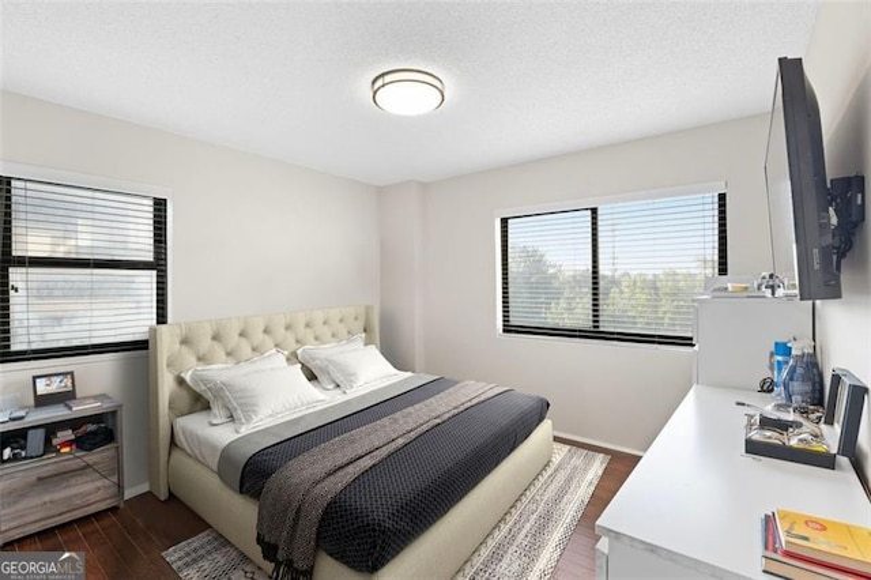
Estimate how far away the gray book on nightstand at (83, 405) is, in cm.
223.4
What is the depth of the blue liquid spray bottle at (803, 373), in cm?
155.6
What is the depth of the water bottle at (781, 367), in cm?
170.7
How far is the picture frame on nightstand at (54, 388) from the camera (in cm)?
222.1
